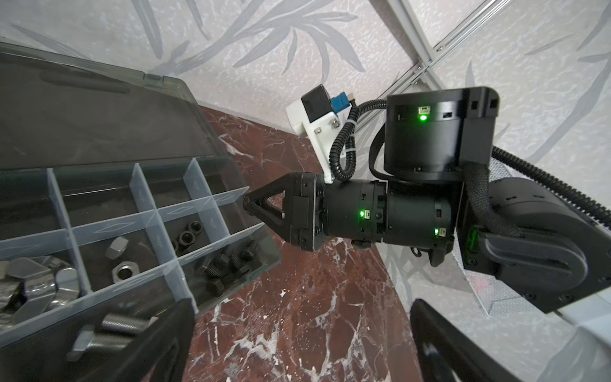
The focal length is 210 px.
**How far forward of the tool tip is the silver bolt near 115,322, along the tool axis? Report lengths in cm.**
8.0 centimeters

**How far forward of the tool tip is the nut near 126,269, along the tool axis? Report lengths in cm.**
12.9 centimeters

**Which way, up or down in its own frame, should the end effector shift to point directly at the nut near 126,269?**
down

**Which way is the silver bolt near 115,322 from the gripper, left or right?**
left

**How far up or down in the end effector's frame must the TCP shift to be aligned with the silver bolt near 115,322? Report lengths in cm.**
down by 12.5 centimeters

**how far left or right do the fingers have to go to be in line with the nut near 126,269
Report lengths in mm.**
left by 209 millimeters

